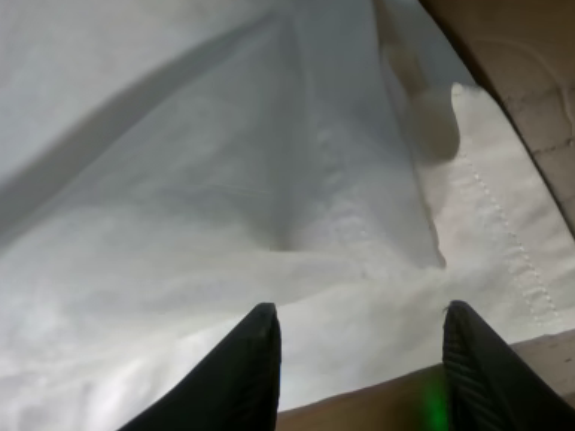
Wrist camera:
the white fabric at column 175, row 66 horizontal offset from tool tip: left: 4.6 centimetres
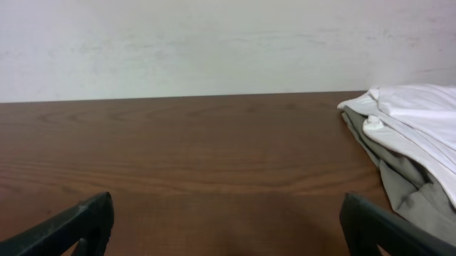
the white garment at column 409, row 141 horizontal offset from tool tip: right: 25.6 centimetres
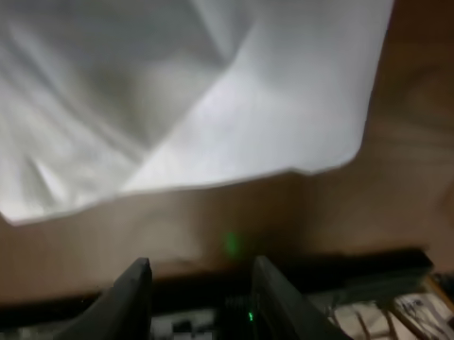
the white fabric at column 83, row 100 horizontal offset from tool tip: left: 6.1 centimetres
